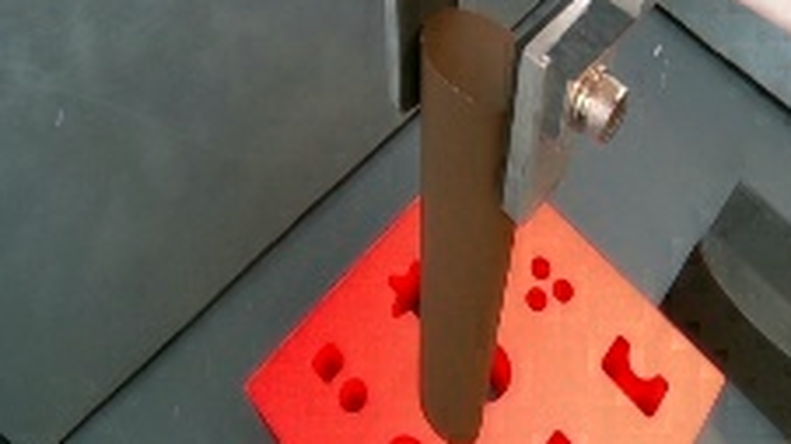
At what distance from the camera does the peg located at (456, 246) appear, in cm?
Approximately 17.2 centimeters.
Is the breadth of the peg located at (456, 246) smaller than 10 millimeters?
no
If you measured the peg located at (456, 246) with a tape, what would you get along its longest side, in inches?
close to 6.3 inches
